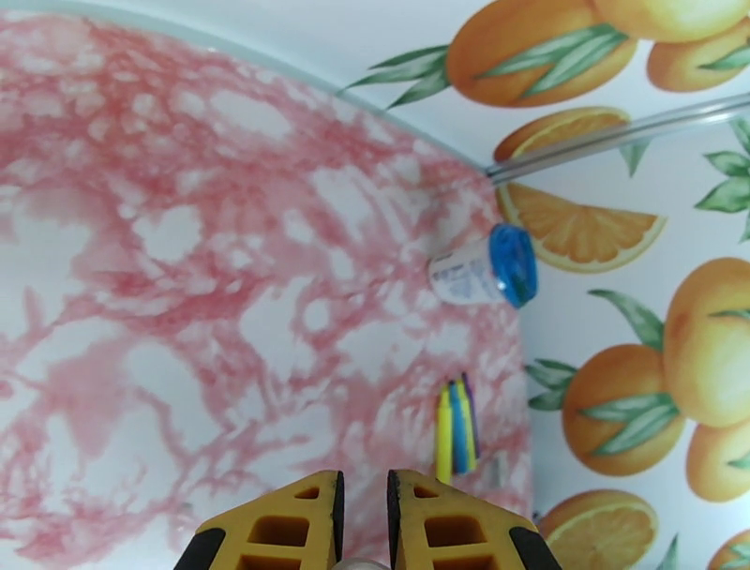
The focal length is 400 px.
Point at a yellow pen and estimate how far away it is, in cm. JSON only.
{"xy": [459, 382], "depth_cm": 46.1}
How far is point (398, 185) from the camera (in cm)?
45.0
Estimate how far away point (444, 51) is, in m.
0.376
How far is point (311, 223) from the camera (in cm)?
33.4
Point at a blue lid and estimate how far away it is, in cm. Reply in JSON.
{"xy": [511, 252], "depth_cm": 40.1}
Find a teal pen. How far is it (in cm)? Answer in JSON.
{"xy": [459, 428], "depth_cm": 43.5}
